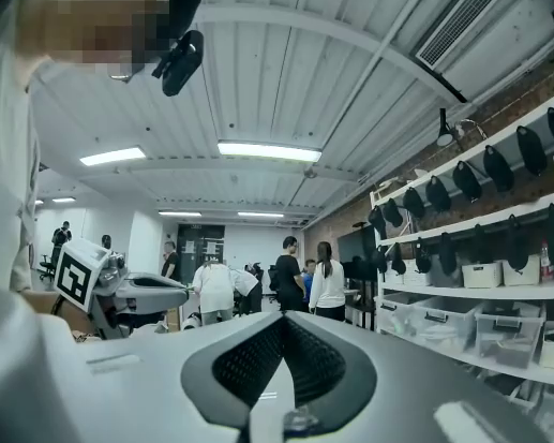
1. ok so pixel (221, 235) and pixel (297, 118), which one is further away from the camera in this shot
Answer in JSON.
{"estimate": "pixel (221, 235)"}
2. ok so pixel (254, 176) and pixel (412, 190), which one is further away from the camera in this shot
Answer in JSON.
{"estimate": "pixel (254, 176)"}
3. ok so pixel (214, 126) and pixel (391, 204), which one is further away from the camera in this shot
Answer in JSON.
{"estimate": "pixel (214, 126)"}
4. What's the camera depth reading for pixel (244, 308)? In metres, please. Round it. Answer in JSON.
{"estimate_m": 2.4}
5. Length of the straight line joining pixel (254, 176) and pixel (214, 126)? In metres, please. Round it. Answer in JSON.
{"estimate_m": 1.4}
